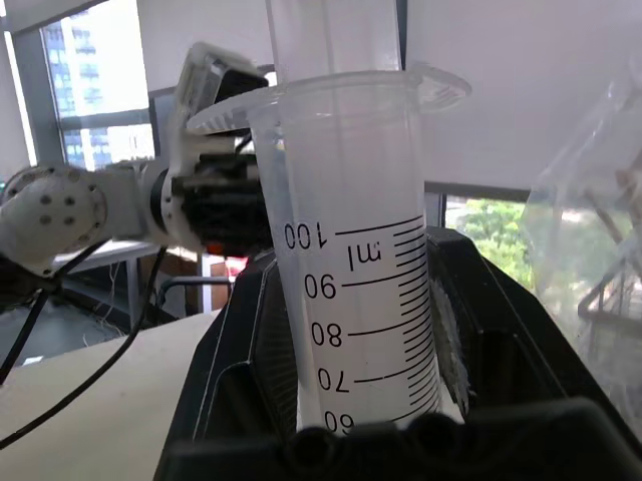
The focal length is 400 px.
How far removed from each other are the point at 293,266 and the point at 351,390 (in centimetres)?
2.9

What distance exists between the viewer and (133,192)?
0.266 meters

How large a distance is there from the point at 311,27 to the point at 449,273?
0.053 m

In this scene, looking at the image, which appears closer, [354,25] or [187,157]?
[354,25]

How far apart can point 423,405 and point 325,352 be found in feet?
0.086

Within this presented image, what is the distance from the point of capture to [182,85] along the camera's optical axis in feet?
0.732

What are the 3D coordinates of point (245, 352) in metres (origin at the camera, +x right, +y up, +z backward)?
(-0.011, -0.018, -0.063)

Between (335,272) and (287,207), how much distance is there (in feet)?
0.052

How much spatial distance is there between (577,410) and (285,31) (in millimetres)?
81

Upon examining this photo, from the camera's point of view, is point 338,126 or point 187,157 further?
point 187,157

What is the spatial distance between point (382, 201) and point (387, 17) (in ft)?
0.121

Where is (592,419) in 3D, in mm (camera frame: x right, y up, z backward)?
(38, -25, -53)

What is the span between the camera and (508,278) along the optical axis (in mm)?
70

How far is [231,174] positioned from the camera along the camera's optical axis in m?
0.212

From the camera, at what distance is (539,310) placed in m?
0.064

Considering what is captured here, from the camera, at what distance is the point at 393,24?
0.261 feet

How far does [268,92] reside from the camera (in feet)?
0.243

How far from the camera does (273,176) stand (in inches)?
3.11

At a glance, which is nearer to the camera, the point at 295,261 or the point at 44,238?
the point at 295,261

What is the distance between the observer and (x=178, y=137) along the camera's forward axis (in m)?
0.232

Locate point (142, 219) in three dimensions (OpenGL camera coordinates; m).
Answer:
(-0.118, 0.014, -0.269)
